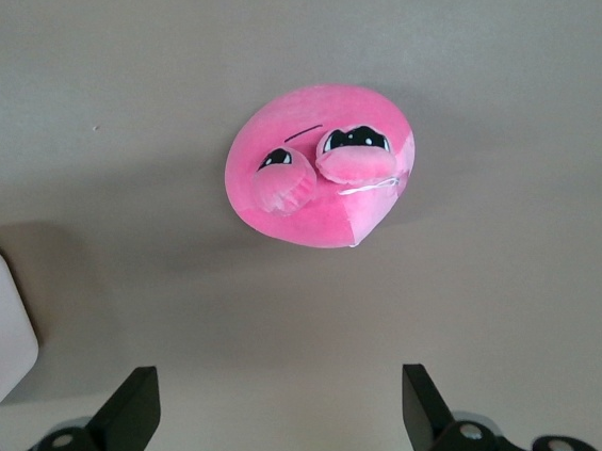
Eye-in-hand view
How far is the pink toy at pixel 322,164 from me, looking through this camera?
Somewhere near 0.295 m.
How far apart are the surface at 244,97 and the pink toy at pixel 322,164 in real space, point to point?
Somewhere around 0.199 m.
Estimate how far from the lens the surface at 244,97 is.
0.451 m, roughly.
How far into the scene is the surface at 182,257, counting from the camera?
0.514 m, roughly.
